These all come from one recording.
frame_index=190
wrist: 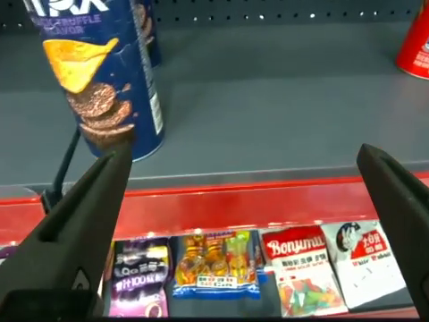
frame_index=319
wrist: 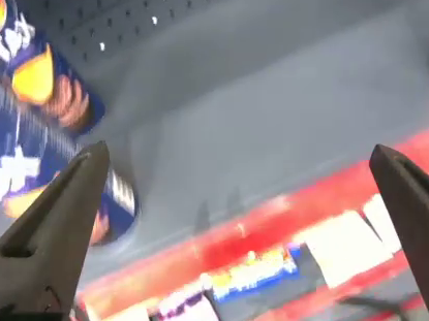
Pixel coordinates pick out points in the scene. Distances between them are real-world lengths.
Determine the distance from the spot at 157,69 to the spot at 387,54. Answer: About 24.0 cm
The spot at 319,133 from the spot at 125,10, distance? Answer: About 27.5 cm
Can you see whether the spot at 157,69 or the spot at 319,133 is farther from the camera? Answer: The spot at 157,69
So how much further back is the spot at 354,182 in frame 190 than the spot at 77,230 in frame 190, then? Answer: About 14.4 cm
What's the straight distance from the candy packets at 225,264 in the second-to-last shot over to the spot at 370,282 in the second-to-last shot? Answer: About 27.7 cm
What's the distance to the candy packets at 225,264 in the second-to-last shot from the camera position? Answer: About 56.2 cm
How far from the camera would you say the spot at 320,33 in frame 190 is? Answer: About 40.9 cm
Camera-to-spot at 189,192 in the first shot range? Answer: About 22.1 cm
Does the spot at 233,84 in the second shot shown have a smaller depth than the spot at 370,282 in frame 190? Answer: Yes
